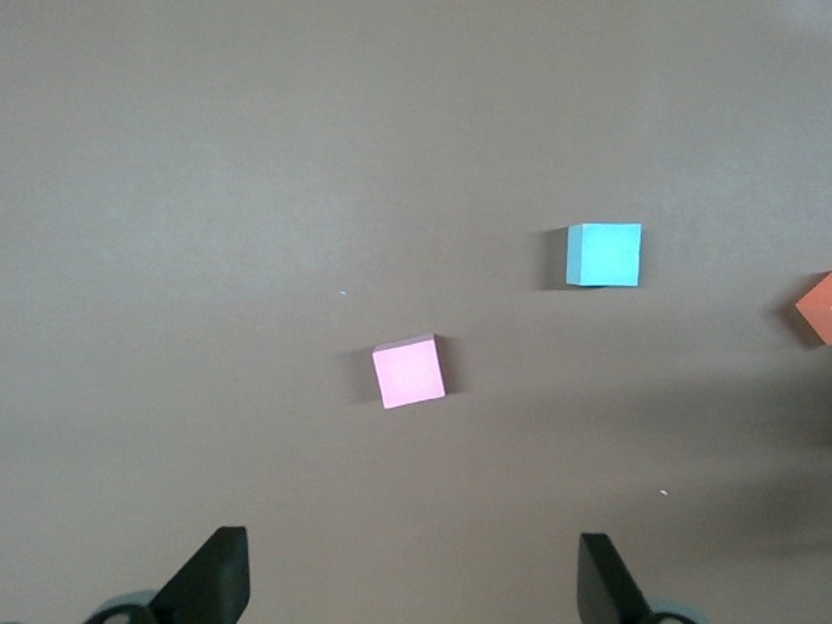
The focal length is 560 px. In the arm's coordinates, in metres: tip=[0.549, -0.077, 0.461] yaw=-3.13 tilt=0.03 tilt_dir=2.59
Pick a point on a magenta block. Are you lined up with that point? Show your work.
Magenta block: at (408, 367)
Where the gripper would land: (428, 368)
Error right in the picture ≈ -0.021 m
Error up in the picture ≈ 0.000 m
Picture right, in the arm's axes = (cos(yaw), sin(yaw)) = (cos(-3.13), sin(-3.13)) = (-1.000, -0.012)
Picture up, in the arm's axes = (-sin(yaw), cos(yaw)) = (0.012, -1.000)
Move = error right × picture right + error up × picture up = -0.021 × (-1.000, -0.012) + 0.000 × (0.012, -1.000) = (0.021, 0.000) m
Target = tip + move = (0.549, -0.077) + (0.021, 0.000) = (0.570, -0.077) m
Distance to move = √(0.021² + 0.000²) = 0.021 m
Lined up (within 0.02 m)? 0.021 ≥ 0.02, so no
